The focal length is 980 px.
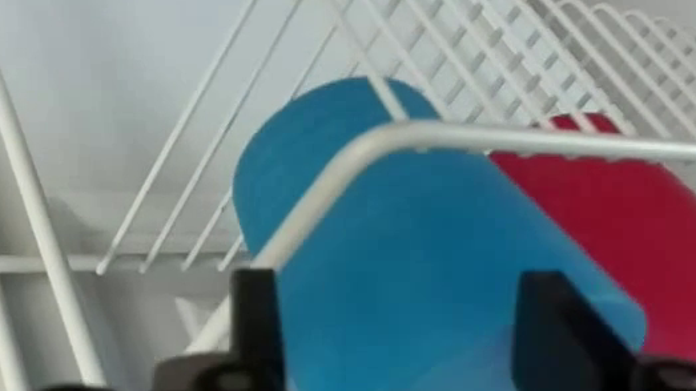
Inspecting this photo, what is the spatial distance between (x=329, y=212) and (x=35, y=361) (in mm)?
95

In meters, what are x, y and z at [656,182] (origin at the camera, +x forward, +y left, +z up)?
(0.275, -0.082, 0.003)

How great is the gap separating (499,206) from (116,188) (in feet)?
0.495

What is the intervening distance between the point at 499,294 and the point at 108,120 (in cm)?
18.5

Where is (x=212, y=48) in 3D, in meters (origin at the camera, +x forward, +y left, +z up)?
(0.386, 0.054, 0.059)

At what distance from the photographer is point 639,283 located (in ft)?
0.822

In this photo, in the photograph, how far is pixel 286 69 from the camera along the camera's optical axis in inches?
15.54

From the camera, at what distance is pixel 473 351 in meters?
0.180

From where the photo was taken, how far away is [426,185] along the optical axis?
0.192 meters

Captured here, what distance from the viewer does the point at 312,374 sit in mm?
186

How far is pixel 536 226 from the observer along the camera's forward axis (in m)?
0.194

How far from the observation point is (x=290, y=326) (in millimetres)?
190

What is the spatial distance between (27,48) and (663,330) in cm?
22.2

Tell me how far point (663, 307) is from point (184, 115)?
15.6cm

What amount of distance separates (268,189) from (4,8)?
0.564 ft

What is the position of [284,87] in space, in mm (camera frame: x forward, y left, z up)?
(386, 26, 43)

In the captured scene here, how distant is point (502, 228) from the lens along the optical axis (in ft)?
0.623

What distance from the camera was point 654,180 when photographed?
275mm
